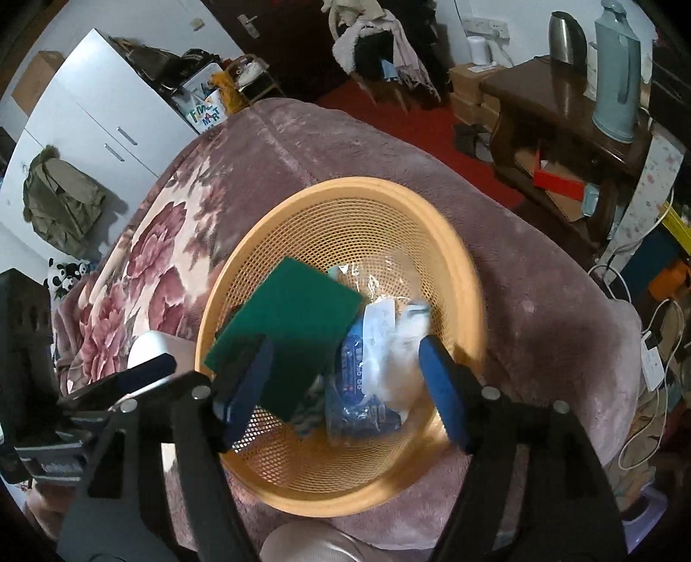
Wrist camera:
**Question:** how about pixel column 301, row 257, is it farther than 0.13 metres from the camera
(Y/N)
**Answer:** Y.

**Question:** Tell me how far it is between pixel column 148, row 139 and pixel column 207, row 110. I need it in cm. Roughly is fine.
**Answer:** Around 43 centimetres.

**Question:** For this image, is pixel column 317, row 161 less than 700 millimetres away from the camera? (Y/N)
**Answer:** Y.

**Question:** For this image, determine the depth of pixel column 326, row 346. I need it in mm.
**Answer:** Around 242 millimetres.

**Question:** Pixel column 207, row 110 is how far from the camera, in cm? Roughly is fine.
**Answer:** Around 128 centimetres.

